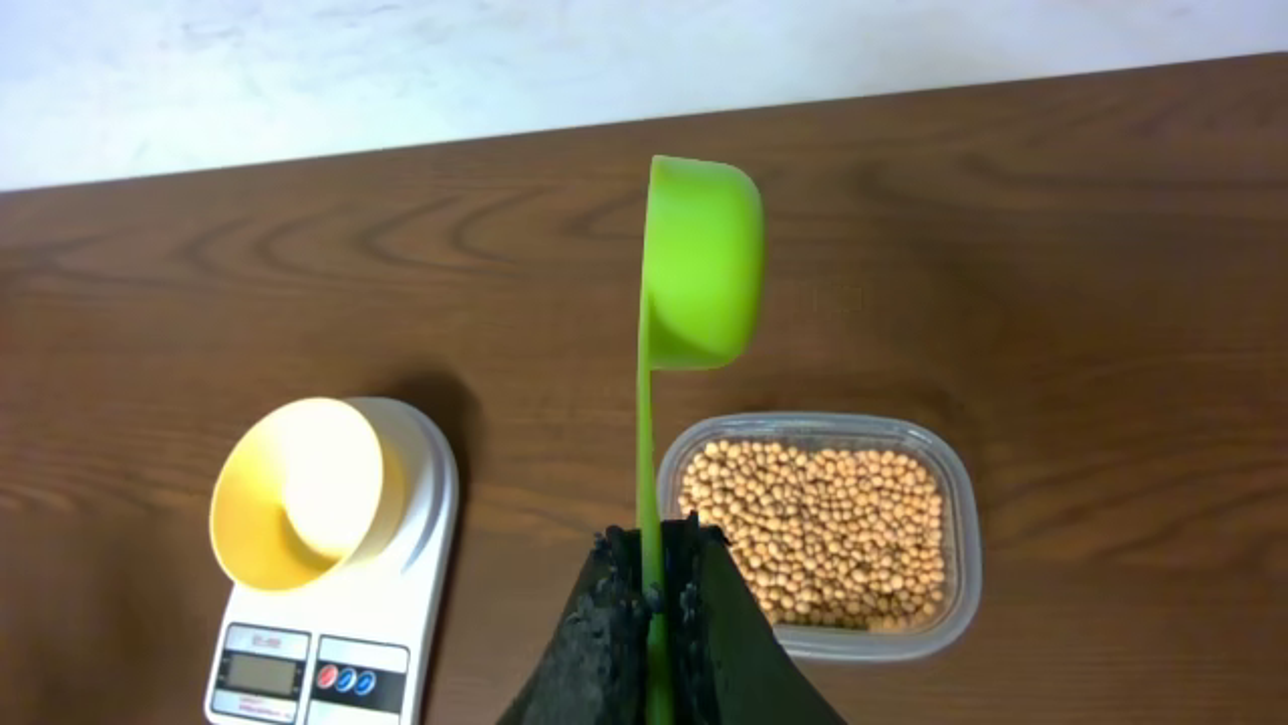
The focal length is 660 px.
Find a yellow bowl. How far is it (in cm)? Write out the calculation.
Position in the image: (302, 494)
Edges: (269, 416), (331, 571)
Span in the image = √((331 - 269)² + (571 - 416)²) = 167 px
Real span ≈ 10.8 cm
Depth = focal length · real span / span in the image = 660 · 10.8 / 167 = 42.7 cm
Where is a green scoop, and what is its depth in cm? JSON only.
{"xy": [701, 256], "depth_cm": 13.1}
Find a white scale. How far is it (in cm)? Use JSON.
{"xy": [435, 544], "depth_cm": 42.7}
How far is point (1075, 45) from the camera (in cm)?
46.5
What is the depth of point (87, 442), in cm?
56.1
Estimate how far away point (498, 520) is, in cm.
44.7
